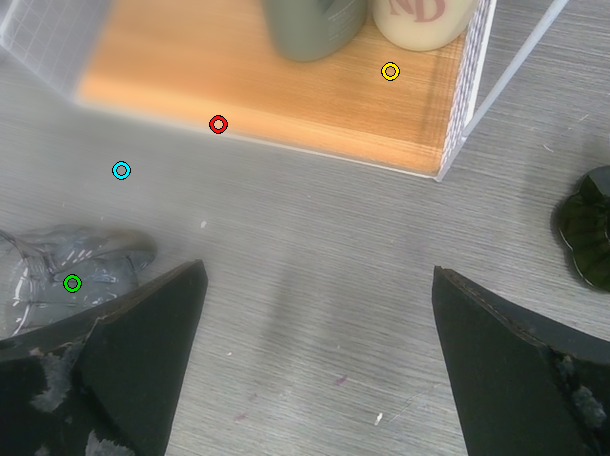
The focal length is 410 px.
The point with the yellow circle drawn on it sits 315 millimetres from the camera.
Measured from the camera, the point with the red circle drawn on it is 321 millimetres away.
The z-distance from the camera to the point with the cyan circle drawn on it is 332 millimetres.
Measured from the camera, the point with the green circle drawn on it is 240 millimetres away.
